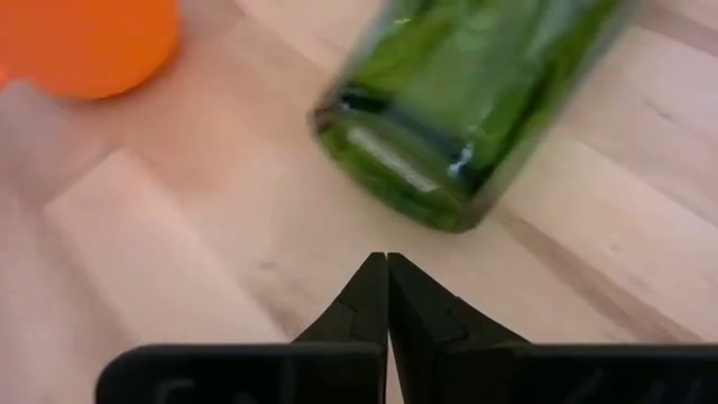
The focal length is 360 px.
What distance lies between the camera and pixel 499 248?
0.137 m

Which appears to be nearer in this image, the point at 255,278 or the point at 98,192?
the point at 255,278

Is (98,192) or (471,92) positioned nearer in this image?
(471,92)

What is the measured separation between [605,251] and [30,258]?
22.7 centimetres

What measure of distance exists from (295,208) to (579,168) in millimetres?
116

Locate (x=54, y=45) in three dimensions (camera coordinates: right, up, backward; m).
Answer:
(-0.117, 0.061, -0.140)

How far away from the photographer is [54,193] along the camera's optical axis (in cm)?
16.1

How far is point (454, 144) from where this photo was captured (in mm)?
109

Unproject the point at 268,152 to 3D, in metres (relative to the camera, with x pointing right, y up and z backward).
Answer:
(-0.039, 0.023, -0.161)

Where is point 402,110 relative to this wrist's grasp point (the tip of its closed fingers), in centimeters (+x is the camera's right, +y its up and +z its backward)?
(0.3, 4.7, -0.1)

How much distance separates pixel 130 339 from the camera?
0.441 feet

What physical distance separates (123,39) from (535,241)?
0.188 metres

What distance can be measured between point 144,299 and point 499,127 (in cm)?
14.2

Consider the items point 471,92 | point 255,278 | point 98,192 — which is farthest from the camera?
point 98,192

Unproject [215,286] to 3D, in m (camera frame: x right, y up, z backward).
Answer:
(-0.054, -0.032, -0.140)

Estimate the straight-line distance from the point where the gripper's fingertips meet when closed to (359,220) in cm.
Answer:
4.0

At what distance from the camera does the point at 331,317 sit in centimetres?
6.8

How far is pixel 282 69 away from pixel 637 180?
0.163 metres

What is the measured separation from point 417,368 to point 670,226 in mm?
125

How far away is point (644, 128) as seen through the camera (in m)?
0.152

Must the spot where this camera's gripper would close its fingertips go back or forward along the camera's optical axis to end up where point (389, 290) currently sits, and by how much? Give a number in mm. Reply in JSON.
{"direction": "back", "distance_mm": 25}

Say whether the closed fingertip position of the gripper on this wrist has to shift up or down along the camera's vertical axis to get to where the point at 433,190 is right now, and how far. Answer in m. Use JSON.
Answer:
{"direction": "up", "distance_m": 0.023}

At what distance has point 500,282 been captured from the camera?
132 mm

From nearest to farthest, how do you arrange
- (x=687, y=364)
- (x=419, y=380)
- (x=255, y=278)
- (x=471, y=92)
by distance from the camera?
1. (x=687, y=364)
2. (x=419, y=380)
3. (x=471, y=92)
4. (x=255, y=278)

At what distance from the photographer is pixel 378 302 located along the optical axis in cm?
7.4

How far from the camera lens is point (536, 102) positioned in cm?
11.7

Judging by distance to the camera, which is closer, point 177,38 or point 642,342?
point 642,342
